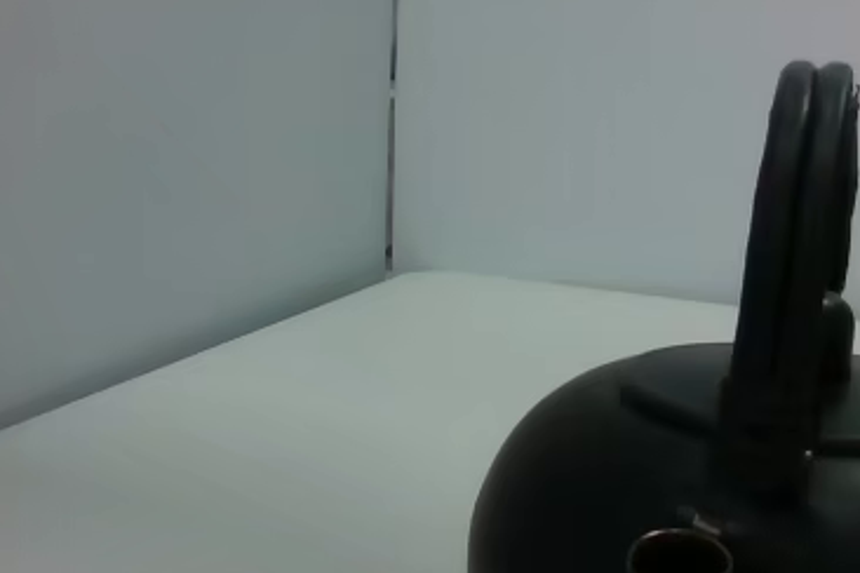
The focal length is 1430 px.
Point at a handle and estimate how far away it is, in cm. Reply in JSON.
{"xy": [795, 315], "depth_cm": 26.2}
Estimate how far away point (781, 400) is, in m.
0.263
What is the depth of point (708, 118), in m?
0.733
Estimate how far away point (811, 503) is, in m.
0.262
